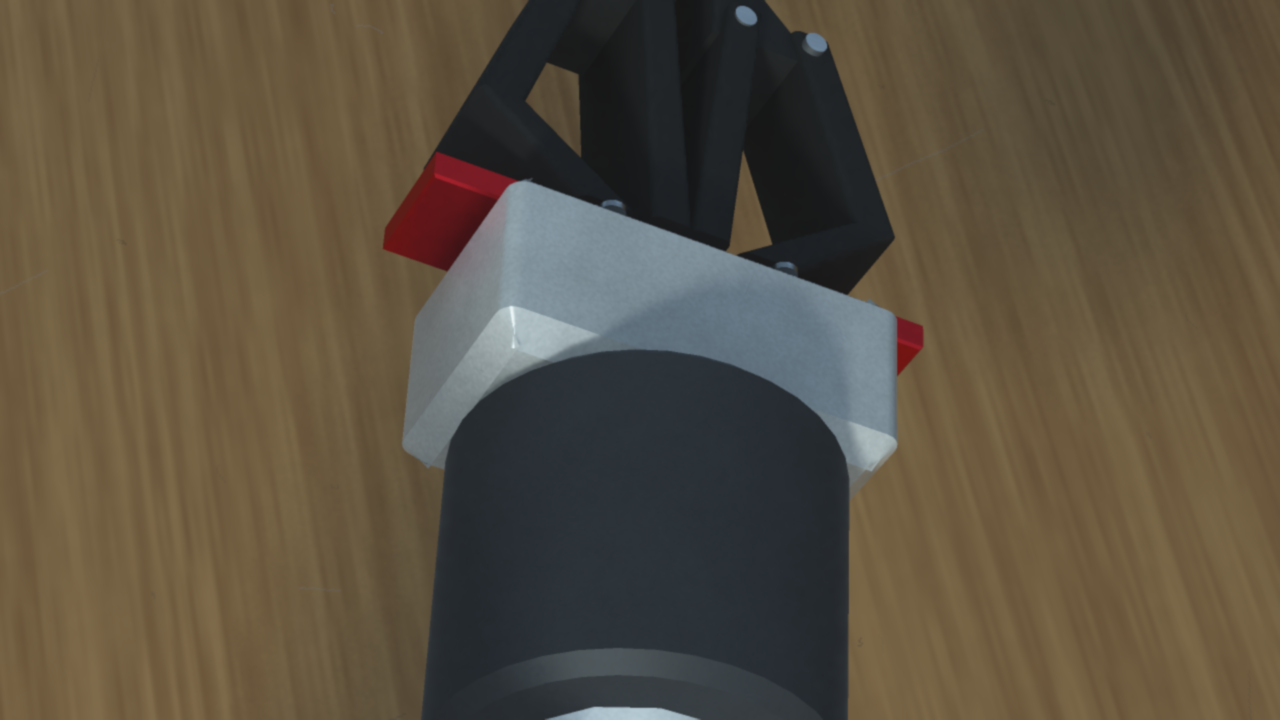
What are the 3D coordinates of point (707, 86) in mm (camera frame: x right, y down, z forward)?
(13, -51, 692)

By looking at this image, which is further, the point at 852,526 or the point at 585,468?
the point at 852,526

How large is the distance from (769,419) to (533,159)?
76 millimetres

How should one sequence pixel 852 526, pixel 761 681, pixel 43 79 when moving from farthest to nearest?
1. pixel 43 79
2. pixel 852 526
3. pixel 761 681

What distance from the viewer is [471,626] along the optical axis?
0.594 meters

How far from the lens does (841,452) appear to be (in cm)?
63.2

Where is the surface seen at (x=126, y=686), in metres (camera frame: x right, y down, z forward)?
(-0.134, 0.085, 0.970)

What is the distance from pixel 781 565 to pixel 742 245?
0.467 m

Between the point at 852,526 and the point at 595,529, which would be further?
the point at 852,526

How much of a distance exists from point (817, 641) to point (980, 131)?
1.662 ft

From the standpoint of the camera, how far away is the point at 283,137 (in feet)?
3.562

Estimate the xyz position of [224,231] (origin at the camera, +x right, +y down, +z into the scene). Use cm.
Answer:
(-11.9, -3.7, 106.4)

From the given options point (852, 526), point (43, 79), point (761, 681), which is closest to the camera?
point (761, 681)

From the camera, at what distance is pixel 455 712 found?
58.9cm

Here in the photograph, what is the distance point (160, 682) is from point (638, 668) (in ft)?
1.361

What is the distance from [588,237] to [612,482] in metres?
0.056

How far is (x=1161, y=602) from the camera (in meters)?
0.984

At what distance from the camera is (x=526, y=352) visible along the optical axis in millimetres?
621

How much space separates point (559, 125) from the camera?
1.088 m

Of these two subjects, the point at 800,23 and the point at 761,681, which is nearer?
the point at 761,681

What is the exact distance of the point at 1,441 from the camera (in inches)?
40.11

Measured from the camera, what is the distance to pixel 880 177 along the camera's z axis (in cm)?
107.5
